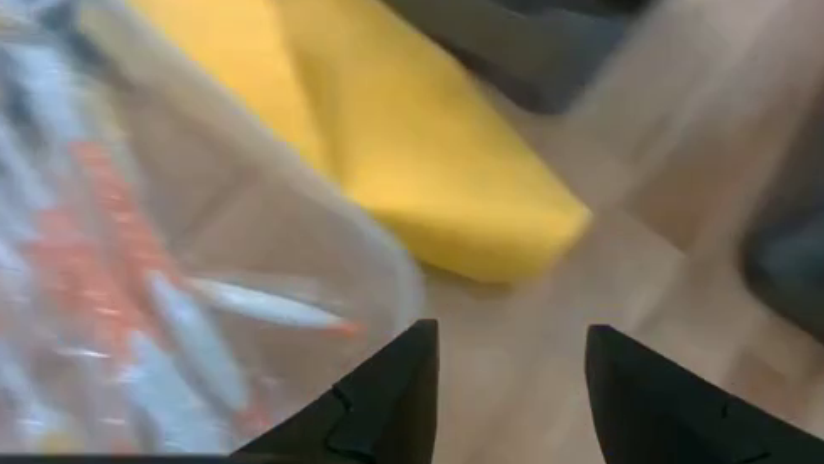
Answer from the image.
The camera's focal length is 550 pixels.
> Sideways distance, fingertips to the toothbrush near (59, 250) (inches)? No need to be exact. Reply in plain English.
The TCP must translate sideways to align with the toothbrush near (59, 250), by 6 in to the left.
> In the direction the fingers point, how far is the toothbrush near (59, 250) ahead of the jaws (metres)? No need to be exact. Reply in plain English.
The toothbrush near (59, 250) lies ahead of the gripper tips, along the gripper axis, by 0.08 m.
